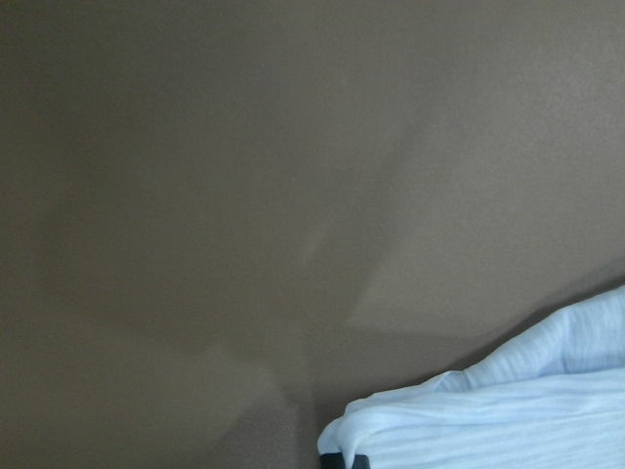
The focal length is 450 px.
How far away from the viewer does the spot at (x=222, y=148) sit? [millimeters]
approx. 167 millimeters
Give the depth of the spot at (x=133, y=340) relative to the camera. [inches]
approx. 6.6 inches
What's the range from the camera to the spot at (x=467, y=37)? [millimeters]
approx. 179 millimeters
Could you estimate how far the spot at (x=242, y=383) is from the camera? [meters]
approx. 0.177 meters
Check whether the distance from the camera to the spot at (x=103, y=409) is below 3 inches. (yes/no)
no
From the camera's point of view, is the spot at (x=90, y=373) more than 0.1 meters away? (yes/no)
yes
